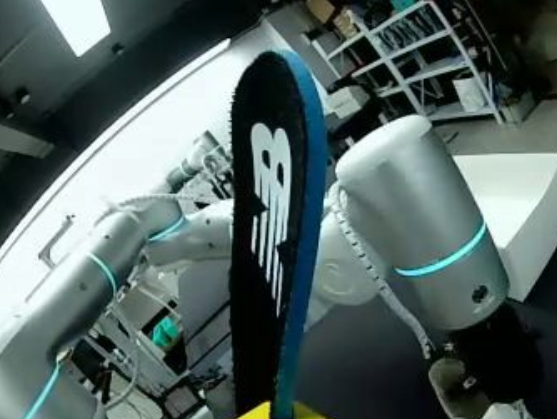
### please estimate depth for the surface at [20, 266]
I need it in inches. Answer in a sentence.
Along the camera's viewing axis, the surface at [20, 266] is 159.4 in out.

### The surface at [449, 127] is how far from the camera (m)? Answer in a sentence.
The surface at [449, 127] sits 3.757 m from the camera.

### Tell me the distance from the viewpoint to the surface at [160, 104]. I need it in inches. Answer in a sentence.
The surface at [160, 104] has a depth from the camera of 179.8 in.

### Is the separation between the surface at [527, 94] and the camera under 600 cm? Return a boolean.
true

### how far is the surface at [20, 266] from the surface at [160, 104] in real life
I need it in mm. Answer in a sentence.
Measured point to point, the surface at [160, 104] and the surface at [20, 266] are 3068 mm apart.

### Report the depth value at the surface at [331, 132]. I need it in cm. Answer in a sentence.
The surface at [331, 132] appears at a camera distance of 351.2 cm.

